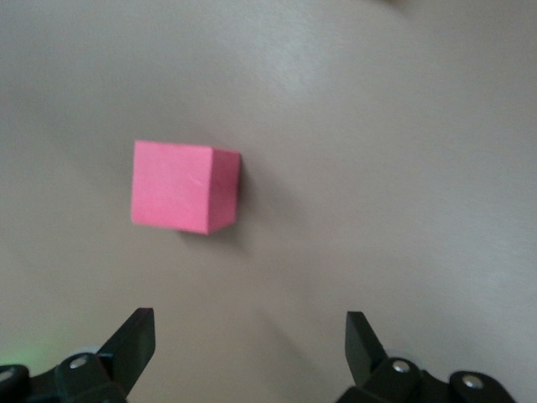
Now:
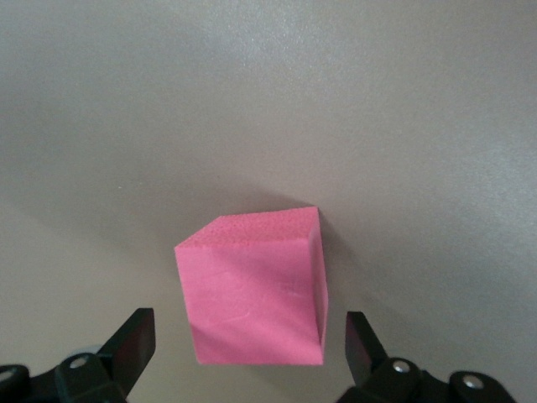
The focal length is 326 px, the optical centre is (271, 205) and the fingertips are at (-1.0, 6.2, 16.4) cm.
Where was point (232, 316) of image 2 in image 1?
[160, 192]
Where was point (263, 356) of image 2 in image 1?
[171, 220]
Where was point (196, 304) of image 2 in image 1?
[140, 180]
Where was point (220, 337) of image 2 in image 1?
[149, 205]
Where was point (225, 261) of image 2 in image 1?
[163, 155]
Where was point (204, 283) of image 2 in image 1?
[148, 168]
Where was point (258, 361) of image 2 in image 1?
[168, 225]
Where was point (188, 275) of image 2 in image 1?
[139, 161]
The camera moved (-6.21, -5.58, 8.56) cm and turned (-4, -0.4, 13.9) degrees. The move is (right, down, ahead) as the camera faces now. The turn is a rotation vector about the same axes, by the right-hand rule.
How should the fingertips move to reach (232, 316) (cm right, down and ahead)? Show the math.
In image 1: (160, 192)
Lens distortion: small
Without the rotation = (160, 192) rotated by (4, 0.4, -13.9) degrees = (160, 196)
Disparity in y = 196 - 316 = -120 px
Pixels from centre = 196 - 205 = -9 px
Depth = (focal length * move down - pixels from centre * move ahead) / disparity = (326 * (-5.58) - (-9) * 8.56) / (-120) = (-1819.08 - (-77.04)) / (-120) = -1742.04 / (-120) = 14.5 cm
Right of the camera = (x - centre x) * depth / focal length = (232 - 271) * 14.5 / 326 = -1.7 cm
Down from the camera = (y - centre y) * depth / focal length = (316 - 205) * 14.5 / 326 = 4.9 cm
Offset = (right, down, depth) - fingertips = (-1.7, 4.9, 14.5) - (-1.0, 6.2, 16.4) = (-0.7, -1.3, -1.9) cm
Between the fingers? maybe
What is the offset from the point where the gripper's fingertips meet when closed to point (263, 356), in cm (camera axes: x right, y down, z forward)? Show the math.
In image 1: (171, 220)
Lens distortion: small
Without the rotation = (171, 220) rotated by (4, 0.4, -13.9) degrees = (178, 221)
Disparity in y = 221 - 356 = -135 px
Pixels from centre = 221 - 205 = 16 px
Depth = (focal length * move down - pixels from centre * move ahead) / disparity = (326 * (-5.58) - 16 * 8.56) / (-135) = (-1819.08 - 136.96) / (-135) = -1956.04 / (-135) = 14.5 cm
Right of the camera = (x - centre x) * depth / focal length = (263 - 271) * 14.5 / 326 = -0.4 cm
Down from the camera = (y - centre y) * depth / focal length = (356 - 205) * 14.5 / 326 = 6.7 cm
Offset = (right, down, depth) - fingertips = (-0.4, 6.7, 14.5) - (-1.0, 6.2, 16.4) = (0.6, 0.5, -1.9) cm
Between the fingers? yes
